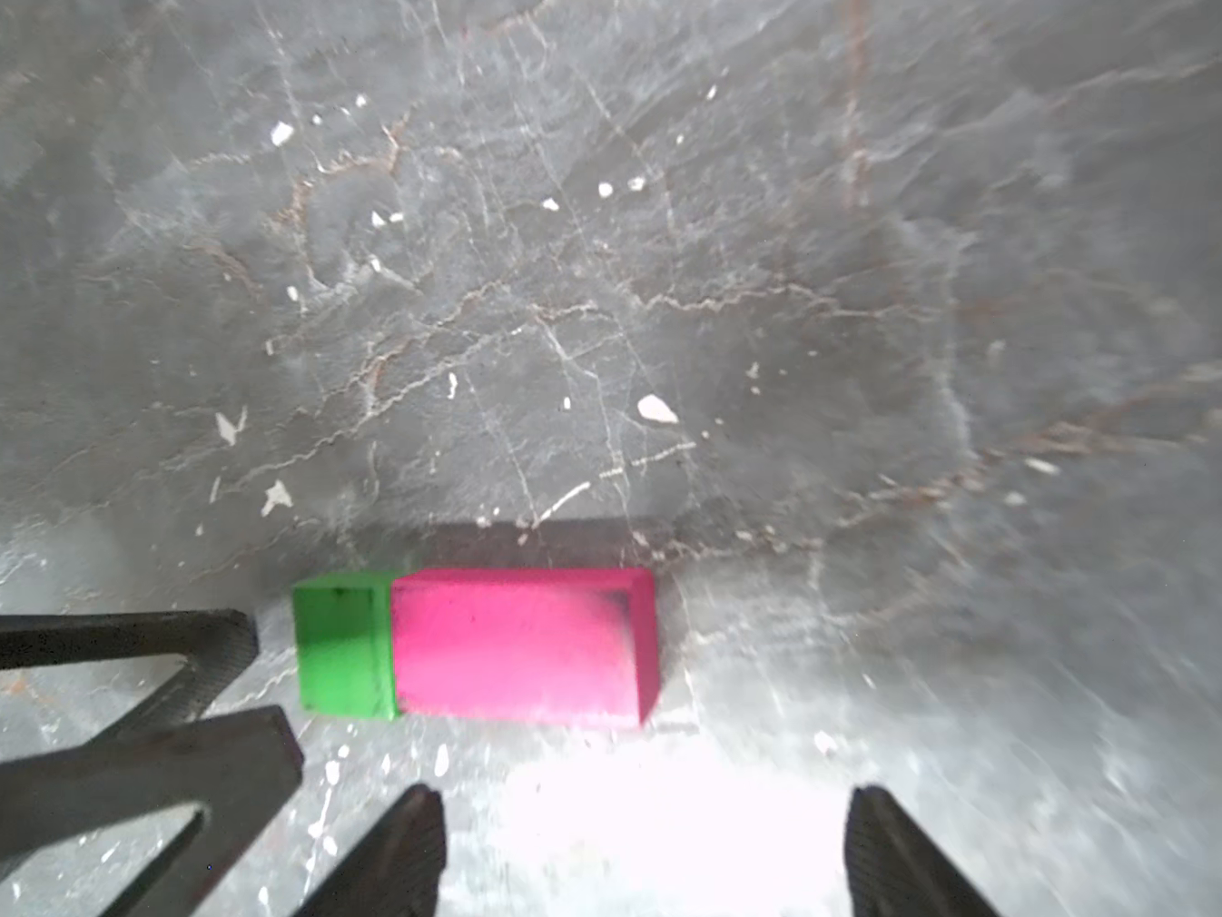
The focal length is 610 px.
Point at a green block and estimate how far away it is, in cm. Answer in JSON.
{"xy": [343, 601], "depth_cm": 14.4}
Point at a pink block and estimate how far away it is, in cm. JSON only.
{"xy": [513, 642], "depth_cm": 13.1}
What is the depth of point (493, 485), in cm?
14.8
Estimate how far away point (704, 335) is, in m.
0.130
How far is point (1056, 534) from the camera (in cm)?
11.4
